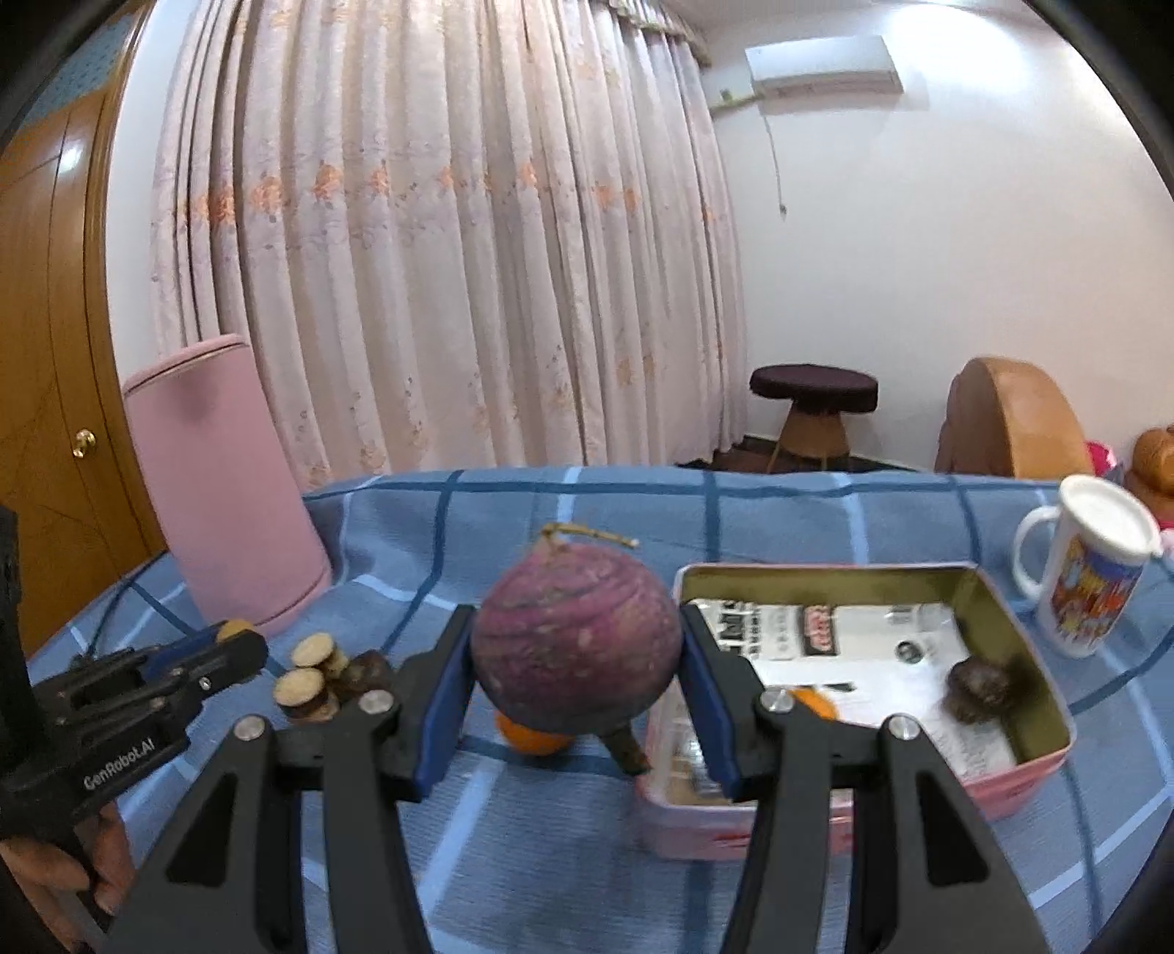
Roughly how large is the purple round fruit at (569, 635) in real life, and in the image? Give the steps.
Physical size ≈ 4.4 cm
Edges: (503, 574), (648, 707)
Size in the image = √((648 − 503)² + (707 − 574)²) = 197 px
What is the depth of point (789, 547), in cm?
27.6
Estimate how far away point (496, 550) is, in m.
0.333
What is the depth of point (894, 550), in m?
0.250
